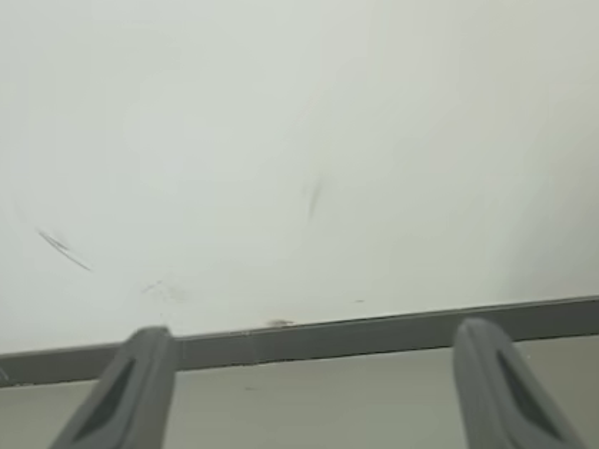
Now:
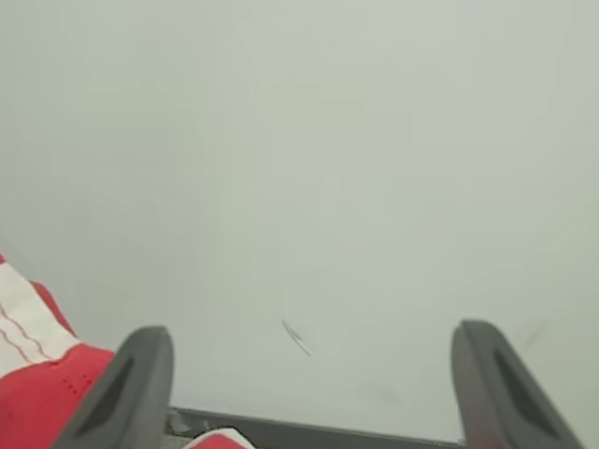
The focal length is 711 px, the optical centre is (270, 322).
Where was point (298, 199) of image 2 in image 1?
[13, 79]
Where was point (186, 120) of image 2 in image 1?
out of view
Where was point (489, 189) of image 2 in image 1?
[222, 27]
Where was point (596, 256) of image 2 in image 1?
[352, 86]
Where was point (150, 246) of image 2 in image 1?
out of view
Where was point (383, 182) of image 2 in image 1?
[104, 39]
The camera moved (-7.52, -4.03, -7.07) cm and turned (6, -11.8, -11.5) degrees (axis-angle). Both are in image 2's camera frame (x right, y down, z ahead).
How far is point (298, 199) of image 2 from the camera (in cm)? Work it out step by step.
Same point in image 1: (13, 79)
Lens distortion: small
Without the rotation = (13, 79) rotated by (-6, 11.8, 11.5) degrees = (215, 139)
Parallax in x = 215 − 298 = -83 px
Pixels from centre = 215 − 270 = -55 px
Depth = (focal length × move right − pixels from centre × move ahead) / parallax = (711 × (-7.52) − (-55) × (-7.07)) / (-83) = (-5346.72 − 388.85) / (-83) = -5735.57 / (-83) = 69.1 cm
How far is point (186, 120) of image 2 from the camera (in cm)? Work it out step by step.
Same point in image 1: out of view, so can't triangulate
Depth by eye ≈ 69.4 cm
